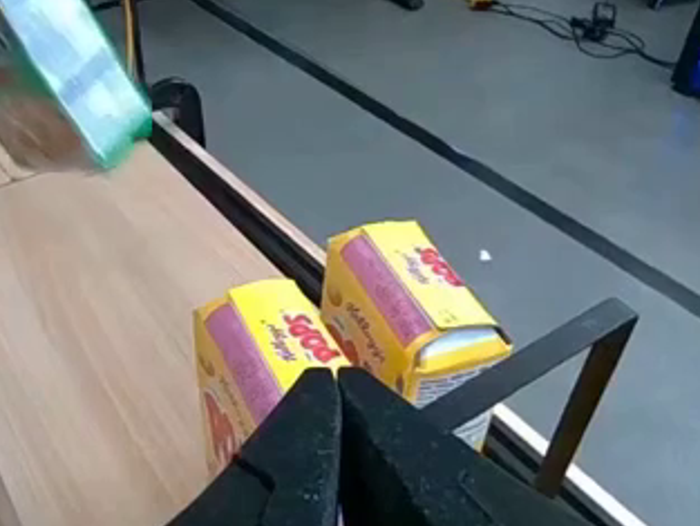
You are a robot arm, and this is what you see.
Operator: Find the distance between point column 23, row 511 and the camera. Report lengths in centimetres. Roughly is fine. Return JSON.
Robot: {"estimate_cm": 32}
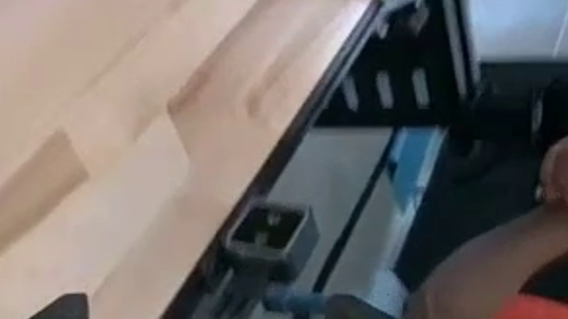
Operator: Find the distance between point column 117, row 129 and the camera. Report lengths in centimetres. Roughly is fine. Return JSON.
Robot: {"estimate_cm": 35}
